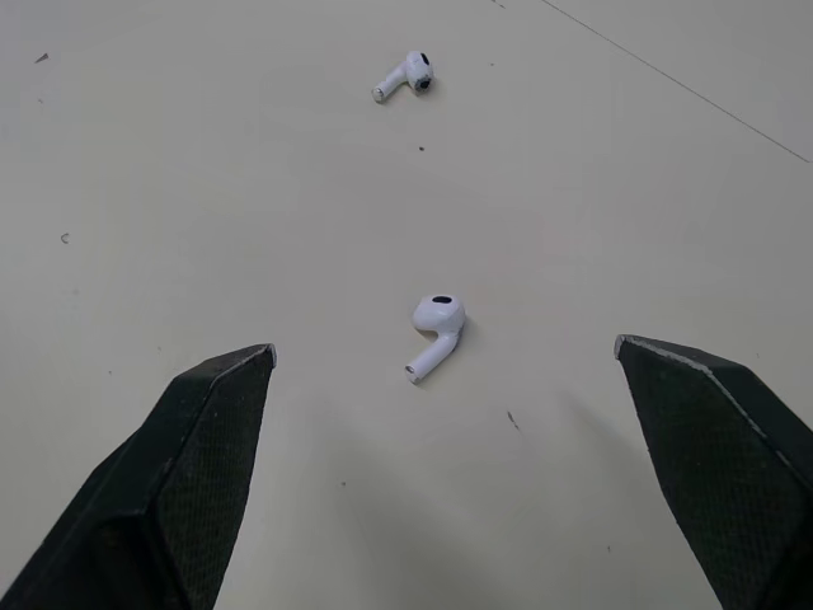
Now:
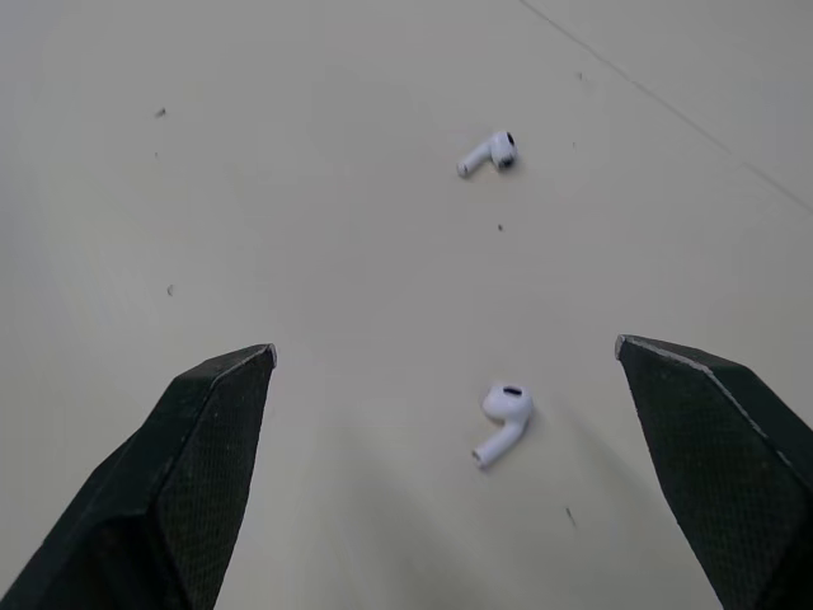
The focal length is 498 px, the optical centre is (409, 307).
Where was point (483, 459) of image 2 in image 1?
[416, 372]
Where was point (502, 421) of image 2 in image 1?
[434, 332]
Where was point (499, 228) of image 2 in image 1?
[420, 148]
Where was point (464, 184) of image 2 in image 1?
[380, 109]
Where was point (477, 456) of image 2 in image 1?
[410, 370]
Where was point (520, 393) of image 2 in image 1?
[449, 301]
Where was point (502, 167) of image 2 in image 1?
[419, 89]
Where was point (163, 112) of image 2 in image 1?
[43, 56]
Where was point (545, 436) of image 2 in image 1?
[480, 343]
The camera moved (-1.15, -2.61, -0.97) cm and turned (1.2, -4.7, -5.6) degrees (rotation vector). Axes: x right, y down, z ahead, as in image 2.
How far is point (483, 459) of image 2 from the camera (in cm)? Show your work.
Same point in image 1: (416, 372)
Lens distortion: small
Without the rotation = (416, 372) rotated by (-1.2, 4.7, 5.6) degrees = (450, 385)
Disparity in y = 385 - 459 = -74 px
Pixels from centre = 385 - 307 = 78 px
Depth = (focal length × move down - pixels from centre × move ahead) / disparity = (498 × (-2.61) - 78 × (-0.97)) / (-74) = (-1299.78 - (-75.66)) / (-74) = -1224.12 / (-74) = 16.5 cm
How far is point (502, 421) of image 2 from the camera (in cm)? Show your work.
Same point in image 1: (434, 332)
Lens distortion: small
Without the rotation = (434, 332) rotated by (-1.2, 4.7, 5.6) degrees = (472, 347)
Disparity in y = 347 - 421 = -74 px
Pixels from centre = 347 - 307 = 40 px
Depth = (focal length × move down - pixels from centre × move ahead) / disparity = (498 × (-2.61) - 40 × (-0.97)) / (-74) = (-1299.78 - (-38.8)) / (-74) = -1260.98 / (-74) = 17.0 cm
